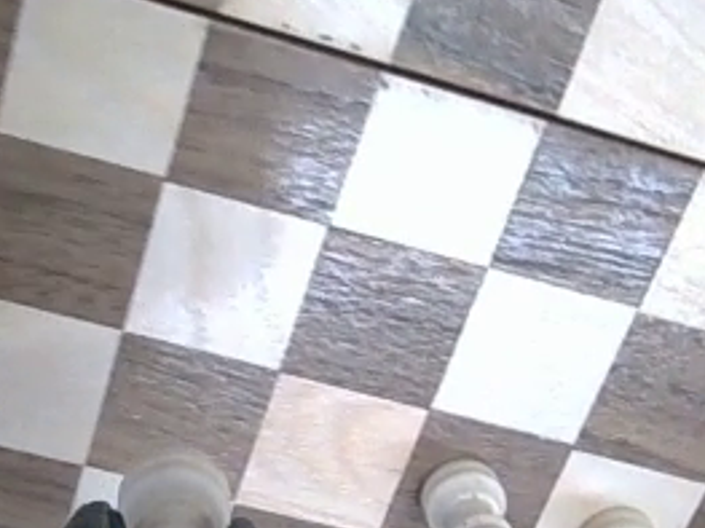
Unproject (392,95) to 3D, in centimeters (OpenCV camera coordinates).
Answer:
(0.6, -2.9, 20.7)

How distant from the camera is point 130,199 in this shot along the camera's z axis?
0.672 ft

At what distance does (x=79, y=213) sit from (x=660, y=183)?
104 millimetres

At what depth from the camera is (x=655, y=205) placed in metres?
0.22

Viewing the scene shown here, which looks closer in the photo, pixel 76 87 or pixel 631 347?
pixel 76 87

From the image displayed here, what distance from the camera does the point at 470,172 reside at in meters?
0.21

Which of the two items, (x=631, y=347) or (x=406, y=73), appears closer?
(x=406, y=73)

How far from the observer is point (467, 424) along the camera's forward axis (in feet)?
0.75

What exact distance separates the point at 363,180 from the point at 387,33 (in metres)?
0.03

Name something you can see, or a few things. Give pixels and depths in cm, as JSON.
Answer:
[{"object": "pale pawn", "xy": [172, 499], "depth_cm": 13.6}]

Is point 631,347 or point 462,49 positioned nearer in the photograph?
point 462,49

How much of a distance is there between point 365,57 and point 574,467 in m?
0.09

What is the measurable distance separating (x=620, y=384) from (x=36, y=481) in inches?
4.52

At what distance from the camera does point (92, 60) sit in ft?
0.64

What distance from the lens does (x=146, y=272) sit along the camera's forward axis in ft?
0.69

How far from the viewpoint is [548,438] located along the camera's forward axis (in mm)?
233

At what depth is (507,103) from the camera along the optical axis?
0.21 meters

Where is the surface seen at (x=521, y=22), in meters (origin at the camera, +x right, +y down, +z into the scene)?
(0.027, -0.040, 0.206)
